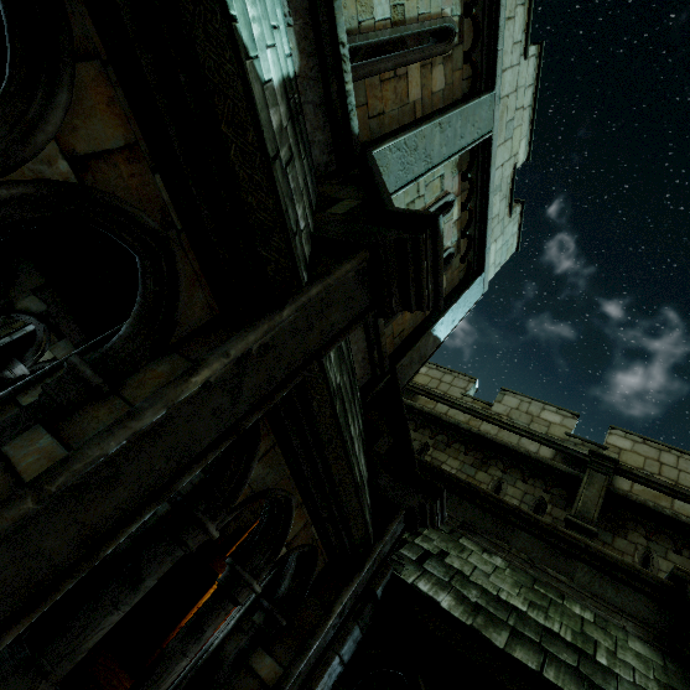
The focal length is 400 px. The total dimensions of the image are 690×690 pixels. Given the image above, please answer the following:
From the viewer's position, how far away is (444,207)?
21.8ft

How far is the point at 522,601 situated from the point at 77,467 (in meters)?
5.03

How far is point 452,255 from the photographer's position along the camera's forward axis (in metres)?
7.24

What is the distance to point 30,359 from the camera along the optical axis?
6.57 meters

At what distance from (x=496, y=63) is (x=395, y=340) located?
447cm

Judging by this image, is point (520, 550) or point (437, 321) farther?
point (437, 321)

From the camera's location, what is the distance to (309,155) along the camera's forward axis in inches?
138

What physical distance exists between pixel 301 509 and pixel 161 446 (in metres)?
2.05

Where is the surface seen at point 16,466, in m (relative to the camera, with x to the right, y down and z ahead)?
(-1.28, 0.48, 1.60)

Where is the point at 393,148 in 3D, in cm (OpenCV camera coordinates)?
(57, -229, 462)

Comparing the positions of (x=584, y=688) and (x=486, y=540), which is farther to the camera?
(x=486, y=540)

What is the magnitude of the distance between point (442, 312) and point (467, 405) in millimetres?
5427

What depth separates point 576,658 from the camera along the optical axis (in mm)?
3873

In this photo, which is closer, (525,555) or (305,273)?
(305,273)

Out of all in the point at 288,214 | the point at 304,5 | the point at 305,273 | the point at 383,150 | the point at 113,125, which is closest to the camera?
the point at 113,125

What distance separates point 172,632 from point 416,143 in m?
9.88

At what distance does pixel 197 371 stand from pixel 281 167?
1.15 metres

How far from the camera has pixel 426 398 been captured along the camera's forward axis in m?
12.3

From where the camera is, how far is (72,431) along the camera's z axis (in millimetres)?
1707

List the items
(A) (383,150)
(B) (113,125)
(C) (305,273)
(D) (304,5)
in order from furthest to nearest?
(A) (383,150) → (D) (304,5) → (C) (305,273) → (B) (113,125)

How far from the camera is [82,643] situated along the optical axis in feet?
7.44

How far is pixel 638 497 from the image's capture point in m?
8.86

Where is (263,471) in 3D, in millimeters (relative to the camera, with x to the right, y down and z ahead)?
(-604, 946, 2980)
